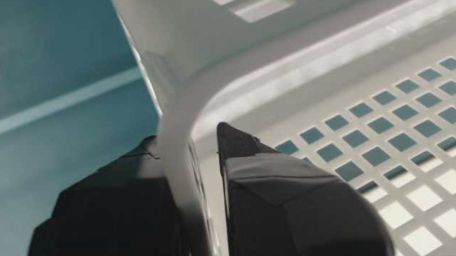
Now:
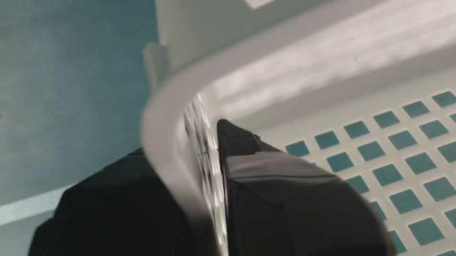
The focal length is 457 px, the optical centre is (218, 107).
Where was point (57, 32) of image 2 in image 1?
[19, 23]
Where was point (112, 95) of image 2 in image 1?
[48, 55]
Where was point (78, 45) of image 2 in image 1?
[30, 29]
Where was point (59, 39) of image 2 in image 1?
[20, 26]
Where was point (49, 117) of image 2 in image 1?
[15, 68]
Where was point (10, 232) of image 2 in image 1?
out of view
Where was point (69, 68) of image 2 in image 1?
[26, 41]
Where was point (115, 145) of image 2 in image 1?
[51, 83]
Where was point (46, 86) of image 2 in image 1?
[13, 51]
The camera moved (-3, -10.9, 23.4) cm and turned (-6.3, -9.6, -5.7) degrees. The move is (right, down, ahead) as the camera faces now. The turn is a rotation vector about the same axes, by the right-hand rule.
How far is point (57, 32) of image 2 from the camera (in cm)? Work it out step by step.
Same point in image 1: (19, 23)
Lens distortion: small
Corrected for the turn = (19, 23) rotated by (6.3, 9.6, 5.7) degrees = (112, -39)
Disparity in y = -39 - 32 = -71 px
Pixels from centre = -39 - 107 = -146 px
Depth = (focal length · move down - pixels from centre · move ahead) / disparity = (457 · (-10.9) - (-146) · 23.4) / (-71) = (-4981.3 - (-3416.4)) / (-71) = -1564.9 / (-71) = 22.0 cm
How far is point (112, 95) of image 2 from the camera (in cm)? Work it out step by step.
Same point in image 1: (48, 55)
Lens distortion: small
Corrected for the turn = (48, 55) rotated by (6.3, 9.6, 5.7) degrees = (136, -6)
Disparity in y = -6 - 95 = -101 px
Pixels from centre = -6 - 107 = -113 px
Depth = (focal length · move down - pixels from centre · move ahead) / disparity = (457 · (-10.9) - (-113) · 23.4) / (-101) = (-4981.3 - (-2644.2)) / (-101) = -2337.1 / (-101) = 23.1 cm
